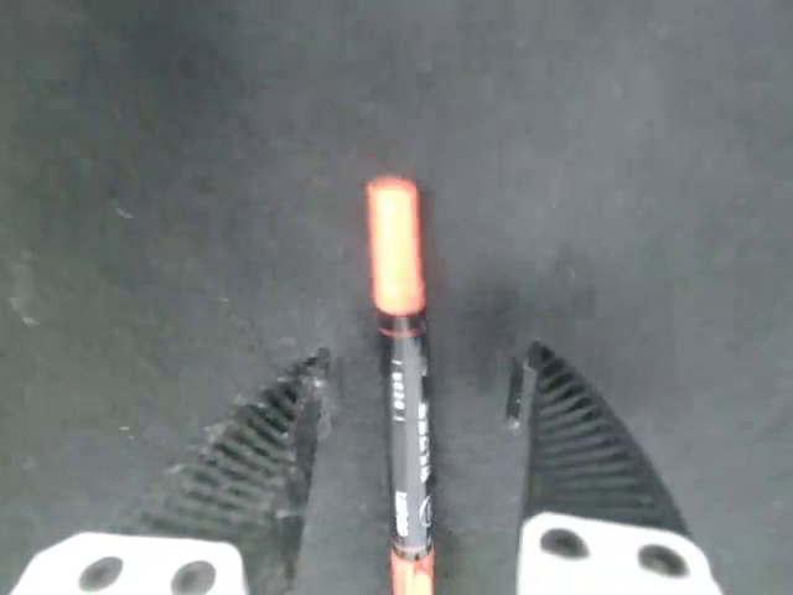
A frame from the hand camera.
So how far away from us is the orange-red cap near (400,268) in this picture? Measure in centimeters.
11.8 cm or so.
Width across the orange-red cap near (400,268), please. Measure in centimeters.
Close to 1.1 cm.
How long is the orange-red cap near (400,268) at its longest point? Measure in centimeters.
Approximately 3.0 cm.
